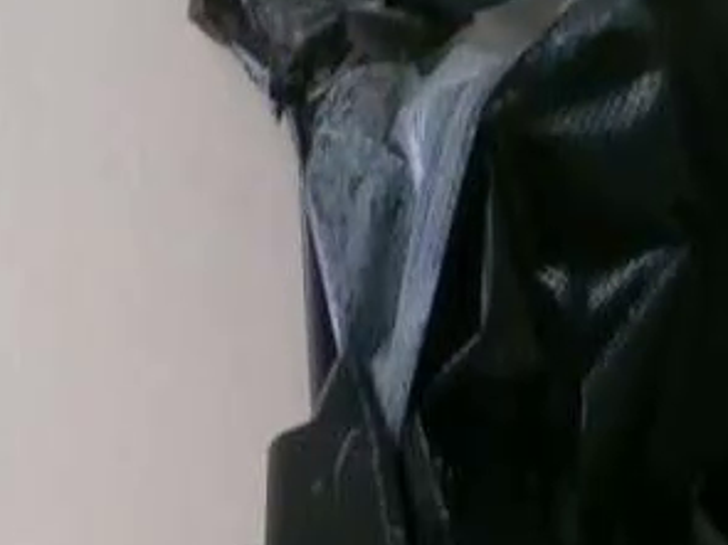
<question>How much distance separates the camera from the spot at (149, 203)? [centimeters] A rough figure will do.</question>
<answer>34</answer>
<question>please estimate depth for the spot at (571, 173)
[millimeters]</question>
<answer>119</answer>
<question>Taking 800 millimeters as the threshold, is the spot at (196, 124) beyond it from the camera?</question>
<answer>No.</answer>
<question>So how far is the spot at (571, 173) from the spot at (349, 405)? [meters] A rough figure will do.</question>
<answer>0.04</answer>
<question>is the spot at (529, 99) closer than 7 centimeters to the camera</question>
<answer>No.</answer>
